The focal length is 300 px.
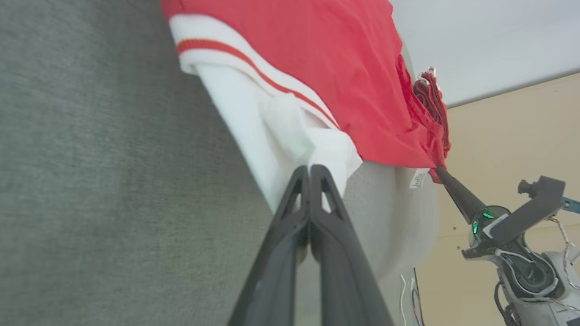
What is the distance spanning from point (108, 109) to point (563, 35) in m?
1.219

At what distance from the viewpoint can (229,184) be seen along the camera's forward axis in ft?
0.628

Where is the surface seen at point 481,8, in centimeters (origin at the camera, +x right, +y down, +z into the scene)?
(51.8, -42.0, 75.8)

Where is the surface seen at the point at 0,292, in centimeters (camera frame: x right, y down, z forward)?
(-10.3, 4.6, 10.3)

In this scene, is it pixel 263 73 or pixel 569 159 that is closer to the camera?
pixel 263 73

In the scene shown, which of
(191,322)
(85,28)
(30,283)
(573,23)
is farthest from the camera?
(573,23)

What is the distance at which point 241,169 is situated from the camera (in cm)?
20.2

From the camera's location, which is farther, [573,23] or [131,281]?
[573,23]

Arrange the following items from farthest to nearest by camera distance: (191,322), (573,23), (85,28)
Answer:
(573,23) → (191,322) → (85,28)

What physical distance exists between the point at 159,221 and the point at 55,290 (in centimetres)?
4.9

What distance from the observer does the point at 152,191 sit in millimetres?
151

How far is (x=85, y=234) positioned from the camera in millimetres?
126

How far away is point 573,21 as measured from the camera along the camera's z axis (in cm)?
78.2

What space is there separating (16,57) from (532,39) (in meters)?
1.195

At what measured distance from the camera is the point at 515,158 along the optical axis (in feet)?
3.157

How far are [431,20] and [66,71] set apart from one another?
902 millimetres

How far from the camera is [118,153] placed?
14.0 cm

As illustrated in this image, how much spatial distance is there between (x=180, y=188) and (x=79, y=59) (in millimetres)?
75

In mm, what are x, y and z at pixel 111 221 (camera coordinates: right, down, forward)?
(-80, 26, 135)

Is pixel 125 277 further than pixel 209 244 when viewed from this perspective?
No

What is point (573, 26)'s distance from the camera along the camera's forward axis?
2.620 ft

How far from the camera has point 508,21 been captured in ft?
2.637

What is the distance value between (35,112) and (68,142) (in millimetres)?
16
